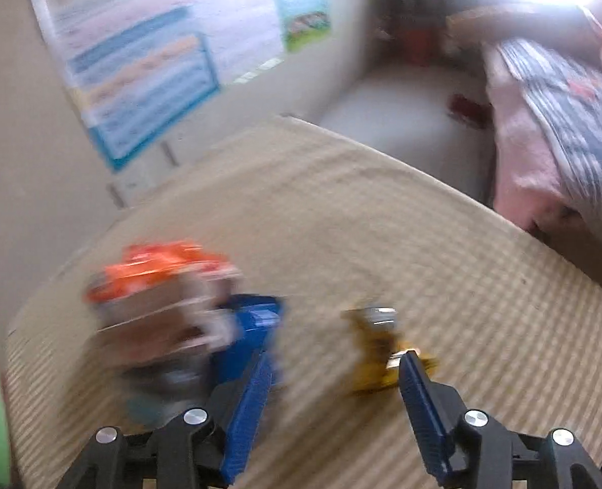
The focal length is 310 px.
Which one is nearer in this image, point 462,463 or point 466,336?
point 462,463

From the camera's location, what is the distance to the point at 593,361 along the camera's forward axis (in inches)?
5.40

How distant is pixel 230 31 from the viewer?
746 mm

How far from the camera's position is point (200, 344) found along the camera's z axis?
0.469ft

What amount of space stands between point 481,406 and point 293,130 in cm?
37.5

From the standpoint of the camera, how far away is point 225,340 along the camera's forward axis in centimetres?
15.4

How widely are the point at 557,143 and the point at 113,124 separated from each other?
76.3 cm

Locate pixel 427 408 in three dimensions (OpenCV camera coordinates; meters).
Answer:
(0.036, 0.047, 0.075)

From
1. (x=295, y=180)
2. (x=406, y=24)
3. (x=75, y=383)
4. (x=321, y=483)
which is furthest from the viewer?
(x=406, y=24)

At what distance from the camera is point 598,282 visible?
177mm

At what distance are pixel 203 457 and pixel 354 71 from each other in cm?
186.6

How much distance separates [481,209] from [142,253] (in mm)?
304

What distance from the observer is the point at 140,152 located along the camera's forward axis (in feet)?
2.09

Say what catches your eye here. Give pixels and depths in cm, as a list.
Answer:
- checked table (484, 294): 19.7 cm
- blue packet (251, 330): 17.8 cm
- orange wrapper (155, 264): 22.8 cm
- yellow wrapper (377, 345): 14.6 cm

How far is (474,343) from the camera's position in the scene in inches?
6.88

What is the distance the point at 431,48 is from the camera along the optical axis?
1772 mm

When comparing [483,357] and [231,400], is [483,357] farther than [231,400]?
Yes

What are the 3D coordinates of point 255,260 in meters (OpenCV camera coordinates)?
(-0.038, 0.013, 0.259)
